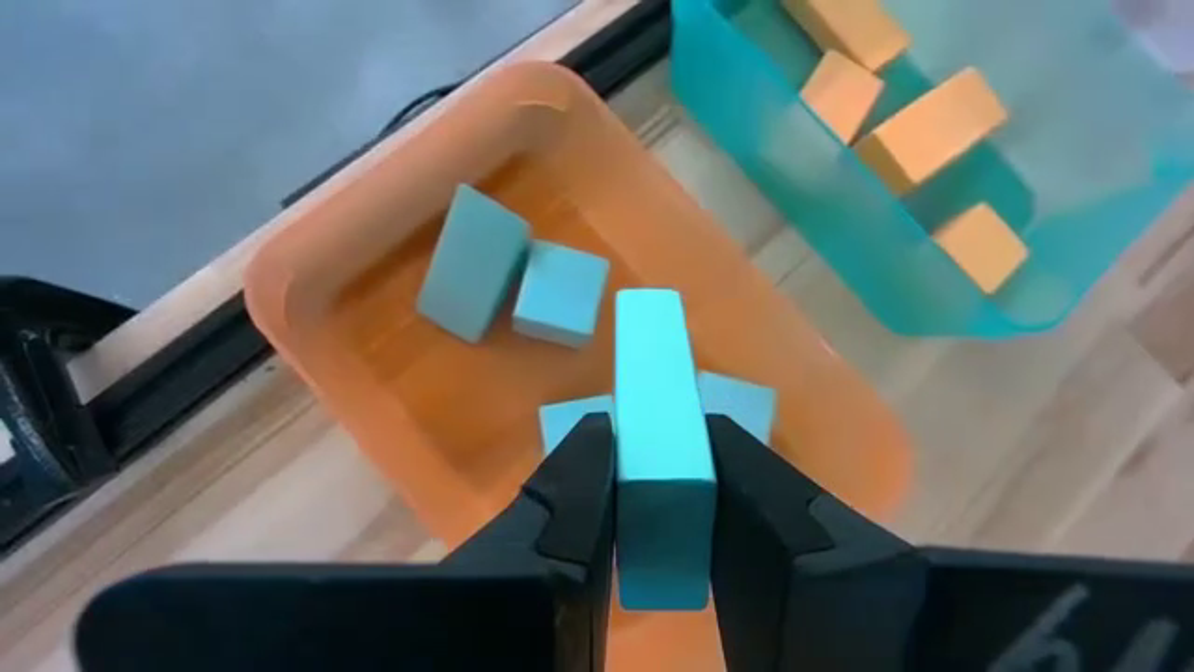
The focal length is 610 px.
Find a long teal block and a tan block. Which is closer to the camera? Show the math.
Long teal block: at (478, 258), depth ≈ 22.0 cm
Tan block: at (952, 118), depth ≈ 25.2 cm
Comparison: 22.0 < 25.2
Closer: long teal block
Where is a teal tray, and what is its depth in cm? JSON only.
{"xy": [1079, 170], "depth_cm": 27.2}
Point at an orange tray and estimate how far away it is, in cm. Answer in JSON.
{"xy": [433, 398], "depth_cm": 23.8}
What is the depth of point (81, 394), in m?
0.218
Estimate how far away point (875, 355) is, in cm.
26.3
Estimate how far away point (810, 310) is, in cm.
26.3
